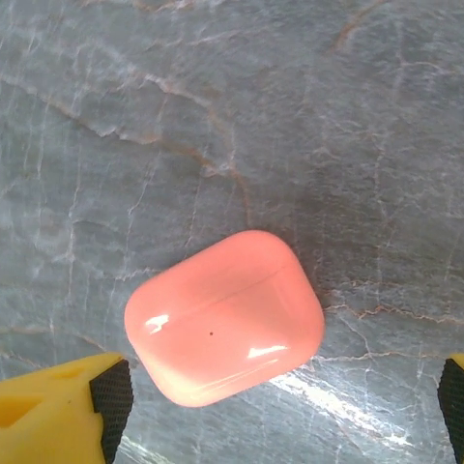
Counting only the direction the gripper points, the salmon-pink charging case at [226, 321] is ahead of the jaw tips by 0.7 inches.
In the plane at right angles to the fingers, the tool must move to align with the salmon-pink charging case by 0.7 inches to the left and 0.0 inches up.
